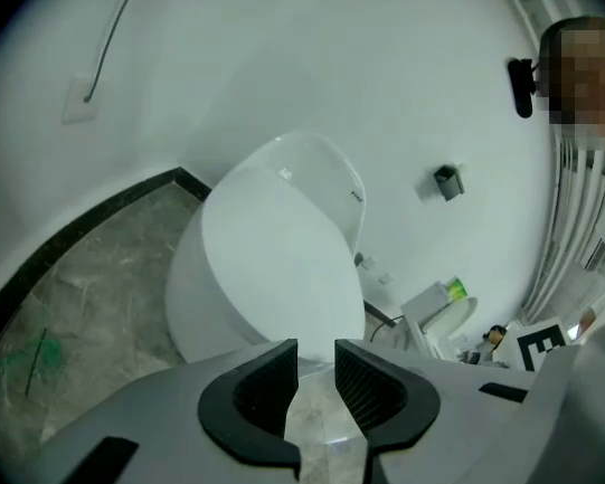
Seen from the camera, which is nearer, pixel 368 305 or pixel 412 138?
pixel 412 138

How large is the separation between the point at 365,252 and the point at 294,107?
88.8 cm

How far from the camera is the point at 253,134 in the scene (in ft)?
2.271

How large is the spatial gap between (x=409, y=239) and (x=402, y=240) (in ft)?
0.198

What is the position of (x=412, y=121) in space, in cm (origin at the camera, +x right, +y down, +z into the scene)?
(51.8, -60.7, 64.3)

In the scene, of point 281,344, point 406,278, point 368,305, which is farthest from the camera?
point 368,305

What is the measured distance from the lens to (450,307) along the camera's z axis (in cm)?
75.7

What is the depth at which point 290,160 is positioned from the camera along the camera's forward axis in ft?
1.486

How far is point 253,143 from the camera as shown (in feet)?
2.339

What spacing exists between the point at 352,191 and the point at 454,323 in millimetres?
1207

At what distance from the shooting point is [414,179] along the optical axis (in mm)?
799

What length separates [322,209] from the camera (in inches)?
20.82

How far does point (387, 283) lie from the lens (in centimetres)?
121.6

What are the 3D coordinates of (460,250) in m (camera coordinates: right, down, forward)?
(1.290, 0.046, 1.061)

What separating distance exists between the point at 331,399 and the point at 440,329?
861 millimetres

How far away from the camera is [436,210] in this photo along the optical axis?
0.889m

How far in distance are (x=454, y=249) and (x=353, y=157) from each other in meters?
1.109

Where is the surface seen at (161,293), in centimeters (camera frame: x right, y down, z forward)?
(-42.5, 14.4, 41.5)

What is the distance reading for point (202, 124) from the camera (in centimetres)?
64.4

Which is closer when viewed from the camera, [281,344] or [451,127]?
[281,344]

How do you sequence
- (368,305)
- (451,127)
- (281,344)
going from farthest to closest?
(368,305) → (451,127) → (281,344)

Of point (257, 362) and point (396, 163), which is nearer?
point (257, 362)

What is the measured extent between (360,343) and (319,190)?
18.73 inches
